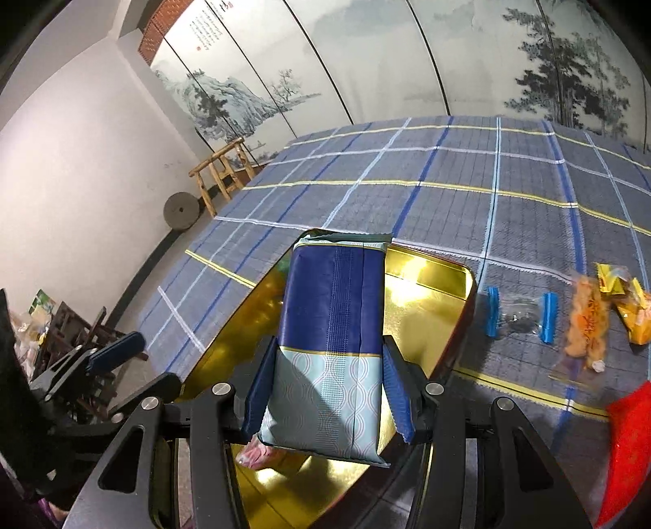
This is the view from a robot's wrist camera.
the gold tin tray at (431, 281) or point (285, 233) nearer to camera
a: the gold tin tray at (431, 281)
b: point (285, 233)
a
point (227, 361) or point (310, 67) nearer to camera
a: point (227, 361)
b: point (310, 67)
a
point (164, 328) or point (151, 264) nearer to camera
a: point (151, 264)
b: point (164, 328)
b
